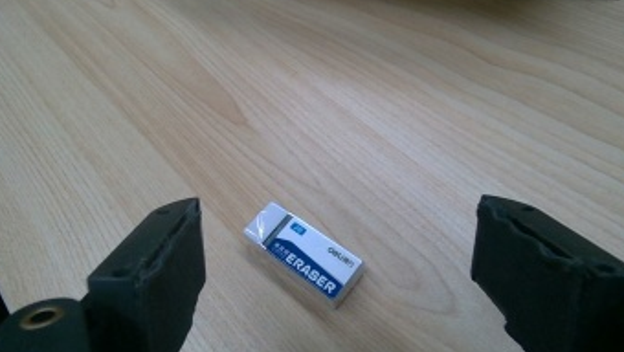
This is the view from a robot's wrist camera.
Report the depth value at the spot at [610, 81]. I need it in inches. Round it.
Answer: around 7 in
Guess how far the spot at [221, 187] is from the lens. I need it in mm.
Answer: around 170 mm
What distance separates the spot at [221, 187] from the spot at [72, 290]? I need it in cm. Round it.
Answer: around 7 cm
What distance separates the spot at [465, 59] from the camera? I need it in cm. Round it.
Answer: around 20 cm
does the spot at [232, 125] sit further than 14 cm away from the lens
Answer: yes
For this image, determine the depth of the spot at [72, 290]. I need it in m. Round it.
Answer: around 0.15 m
